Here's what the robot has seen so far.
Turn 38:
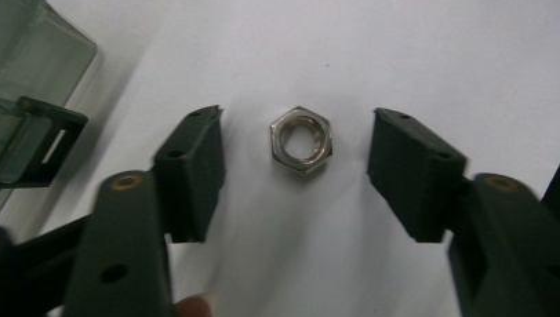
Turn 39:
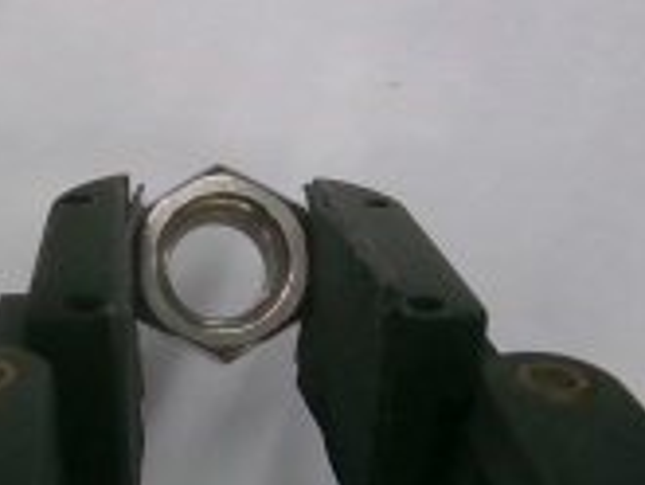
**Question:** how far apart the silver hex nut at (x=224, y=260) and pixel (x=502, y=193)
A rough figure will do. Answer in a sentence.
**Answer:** The real-world distance between the silver hex nut at (x=224, y=260) and pixel (x=502, y=193) is approximately 48 millimeters.

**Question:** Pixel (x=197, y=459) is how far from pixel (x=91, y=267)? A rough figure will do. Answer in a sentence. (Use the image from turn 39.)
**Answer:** Measured in 3D, the distance from pixel (x=91, y=267) to pixel (x=197, y=459) is 53 millimeters.

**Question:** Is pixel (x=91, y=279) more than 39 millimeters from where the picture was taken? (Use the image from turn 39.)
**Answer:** Yep.

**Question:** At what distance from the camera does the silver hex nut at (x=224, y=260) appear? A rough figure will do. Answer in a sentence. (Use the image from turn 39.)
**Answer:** Measured from the camera, the silver hex nut at (x=224, y=260) is 132 millimeters away.

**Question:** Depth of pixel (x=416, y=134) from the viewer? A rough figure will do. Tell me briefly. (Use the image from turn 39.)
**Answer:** The depth of pixel (x=416, y=134) is 146 millimeters.

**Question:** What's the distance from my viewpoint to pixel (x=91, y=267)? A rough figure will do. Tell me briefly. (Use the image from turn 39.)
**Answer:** The z-distance from the camera to pixel (x=91, y=267) is 86 millimeters.

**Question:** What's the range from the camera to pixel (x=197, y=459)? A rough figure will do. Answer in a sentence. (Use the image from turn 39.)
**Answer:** The distance between the camera and pixel (x=197, y=459) comes out to 128 millimeters.

